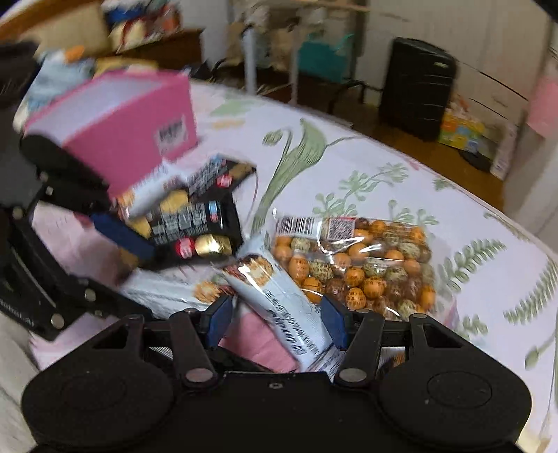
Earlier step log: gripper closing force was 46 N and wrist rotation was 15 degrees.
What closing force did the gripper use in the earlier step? 46 N
which of the spot at (348, 146) and the spot at pixel (420, 263) does the camera see from farther away
Answer in JSON. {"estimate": "spot at (348, 146)"}
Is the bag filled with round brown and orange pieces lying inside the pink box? No, it is lying on the white patterned surface.
If I'm looking through this camera, how far away is the spot at pixel (159, 172)? Give it in centimetres. Round it. Answer in JSON. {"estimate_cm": 27}
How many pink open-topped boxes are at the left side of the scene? There is one pink box.
Q: distance between the spot at pixel (159, 172) and the spot at pixel (291, 231)? Give it in centimetres. Round it. Answer in JSON. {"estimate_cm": 17}
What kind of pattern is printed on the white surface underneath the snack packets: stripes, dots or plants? Plants
